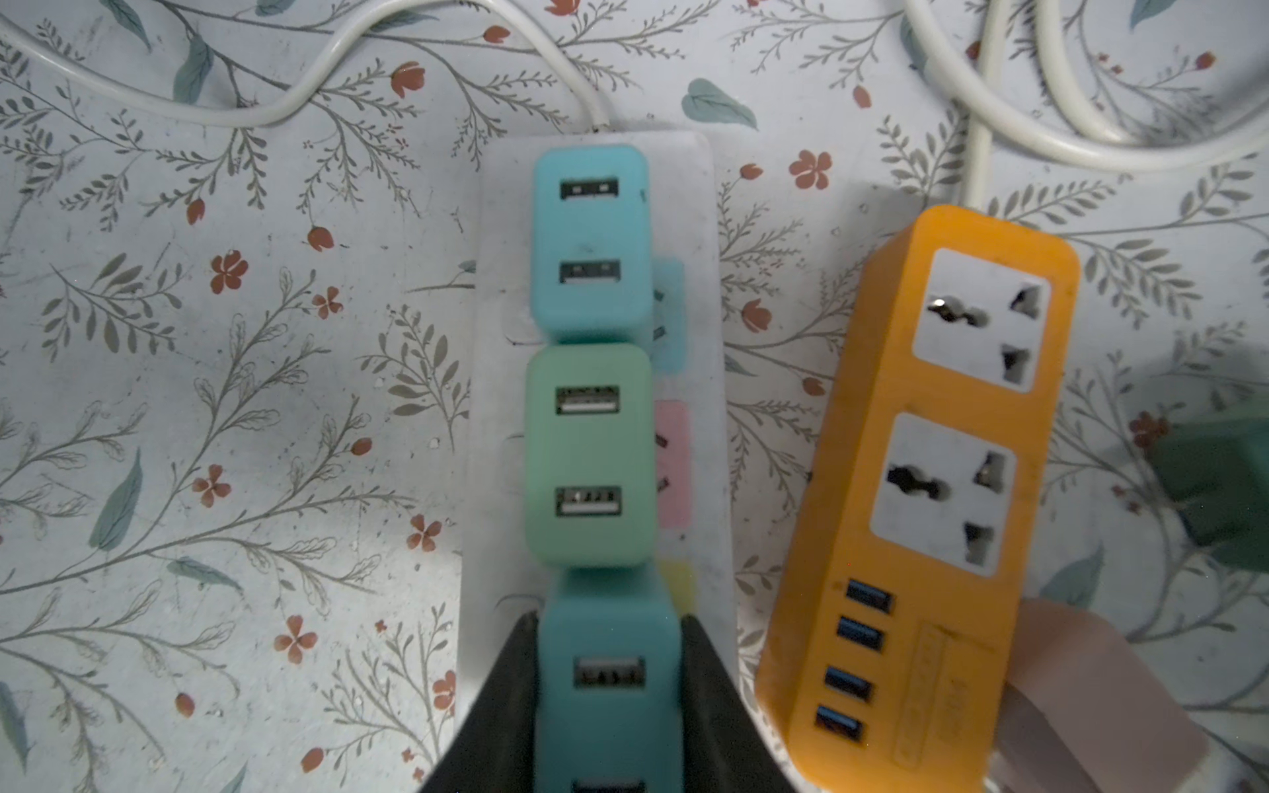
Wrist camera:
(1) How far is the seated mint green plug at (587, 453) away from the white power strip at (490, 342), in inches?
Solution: 2.6 inches.
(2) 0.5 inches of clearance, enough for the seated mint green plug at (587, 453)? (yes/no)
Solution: No.
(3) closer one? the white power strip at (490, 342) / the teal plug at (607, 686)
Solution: The teal plug.
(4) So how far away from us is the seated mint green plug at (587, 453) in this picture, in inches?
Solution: 3.4 inches.
